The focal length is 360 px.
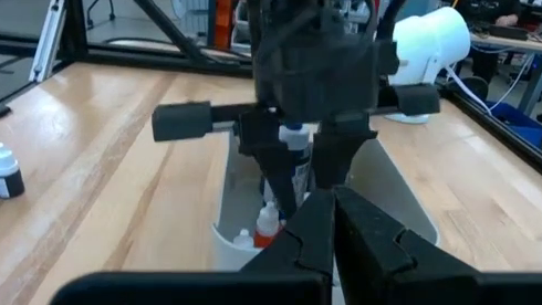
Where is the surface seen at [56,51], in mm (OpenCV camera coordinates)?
(-352, -168, 610)

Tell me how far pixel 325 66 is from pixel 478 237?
0.918 feet

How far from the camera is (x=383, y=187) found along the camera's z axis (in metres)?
0.31

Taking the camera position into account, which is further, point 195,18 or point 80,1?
point 195,18

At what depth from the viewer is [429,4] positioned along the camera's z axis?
2045 mm

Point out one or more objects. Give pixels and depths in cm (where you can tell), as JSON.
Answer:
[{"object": "grey tray", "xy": [400, 211]}, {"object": "white cylinder", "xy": [427, 44], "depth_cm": 51.5}, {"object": "table", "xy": [107, 179], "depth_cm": 37.2}, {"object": "bottle", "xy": [295, 151]}]

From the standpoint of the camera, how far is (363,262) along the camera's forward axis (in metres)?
0.07

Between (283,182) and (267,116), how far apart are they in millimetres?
45

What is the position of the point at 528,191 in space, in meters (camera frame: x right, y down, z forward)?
(0.323, 0.050, 0.428)

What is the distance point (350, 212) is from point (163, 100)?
51.4cm

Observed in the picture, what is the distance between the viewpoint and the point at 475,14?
2.41 meters

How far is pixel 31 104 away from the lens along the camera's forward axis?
500 mm

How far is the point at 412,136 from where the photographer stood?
533 mm

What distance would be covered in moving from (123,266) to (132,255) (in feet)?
0.04

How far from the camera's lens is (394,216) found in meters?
0.28

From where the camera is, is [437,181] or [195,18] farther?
[195,18]

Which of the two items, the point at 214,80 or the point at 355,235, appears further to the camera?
the point at 214,80

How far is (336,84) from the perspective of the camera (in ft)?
0.57
